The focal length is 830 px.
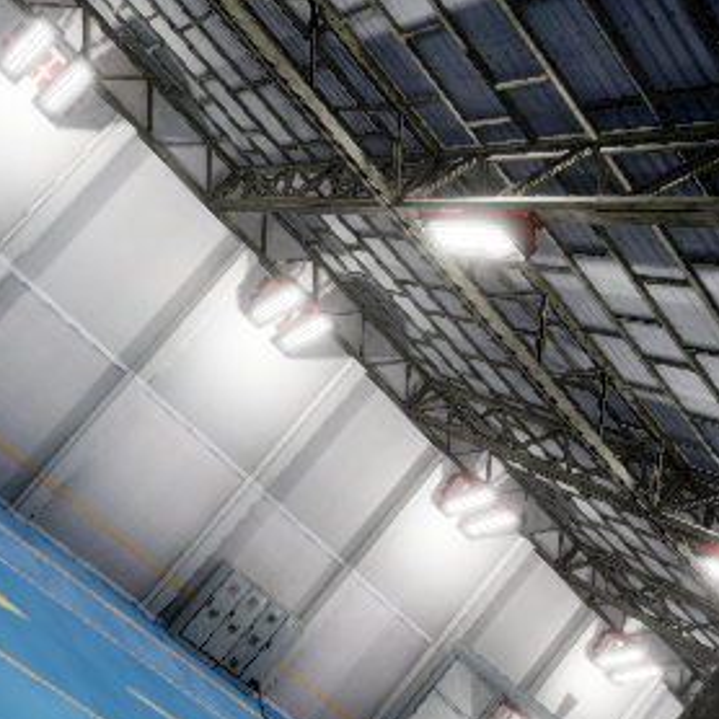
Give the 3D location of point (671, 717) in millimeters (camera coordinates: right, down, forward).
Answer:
(9766, 11739, 29650)

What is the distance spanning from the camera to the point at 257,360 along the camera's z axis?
19668 millimetres

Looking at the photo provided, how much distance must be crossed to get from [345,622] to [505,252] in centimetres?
1501

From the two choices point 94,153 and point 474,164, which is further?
point 94,153

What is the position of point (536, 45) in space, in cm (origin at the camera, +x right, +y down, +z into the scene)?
(173, -326, 915)

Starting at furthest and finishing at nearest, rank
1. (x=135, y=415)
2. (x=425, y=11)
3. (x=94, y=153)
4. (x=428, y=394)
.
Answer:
(x=428, y=394) > (x=135, y=415) > (x=94, y=153) > (x=425, y=11)

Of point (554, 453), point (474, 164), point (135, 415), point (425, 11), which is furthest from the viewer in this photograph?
point (554, 453)

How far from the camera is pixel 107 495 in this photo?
60.1 ft

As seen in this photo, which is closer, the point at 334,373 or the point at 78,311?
the point at 78,311

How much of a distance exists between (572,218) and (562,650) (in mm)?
20321

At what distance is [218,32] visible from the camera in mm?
13651

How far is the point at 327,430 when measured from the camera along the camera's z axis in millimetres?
20994

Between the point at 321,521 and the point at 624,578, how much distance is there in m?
9.76

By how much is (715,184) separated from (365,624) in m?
16.4

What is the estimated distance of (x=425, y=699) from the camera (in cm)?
2160

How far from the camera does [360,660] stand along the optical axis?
22849 mm

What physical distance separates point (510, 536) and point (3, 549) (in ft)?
49.0

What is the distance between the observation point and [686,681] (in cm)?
2977

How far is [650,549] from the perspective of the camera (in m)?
21.8

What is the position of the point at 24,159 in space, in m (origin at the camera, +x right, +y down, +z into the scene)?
(-6.95, -4.16, 16.10)

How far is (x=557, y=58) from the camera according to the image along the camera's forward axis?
30.2 ft

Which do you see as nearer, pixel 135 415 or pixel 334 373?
pixel 135 415

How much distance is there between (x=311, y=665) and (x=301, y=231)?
11.4 metres
